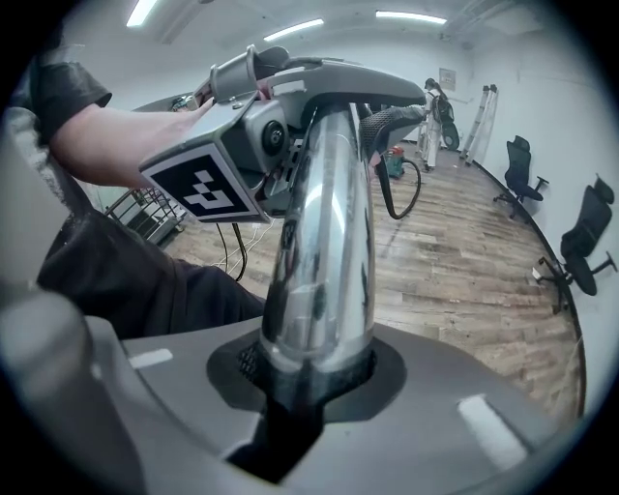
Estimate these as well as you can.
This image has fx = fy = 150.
[request] how far between the spot at pixel (175, 248) and the spot at pixel (398, 226)
Report lengths in cm. Leave out the unit.
[reply] 280
[request] Work out how far the spot at pixel (280, 227) is from the spot at pixel (404, 249). Report lengths in cm. Leave out the unit.
[reply] 120
[request] Please tell me the depth of the spot at pixel (280, 227) as seen from the camera. Report lengths in cm. Leave out the unit.
[reply] 154
[request] The spot at pixel (432, 158) vs the spot at pixel (398, 226): is the first one nearer the camera? Answer yes or no.
[reply] no
[request] Measure how much further back the spot at pixel (202, 227) is relative to the spot at pixel (263, 290). Report lengths in cm. Leave out the unit.
[reply] 81
[request] Of the spot at pixel (175, 248) and the spot at pixel (404, 249), which sits deeper in the scene?
[reply] spot at pixel (175, 248)
[request] Measure the straight-line distance from the spot at pixel (202, 227) to the spot at pixel (263, 290). Report lengths in cm. Leave out the unit.
[reply] 158
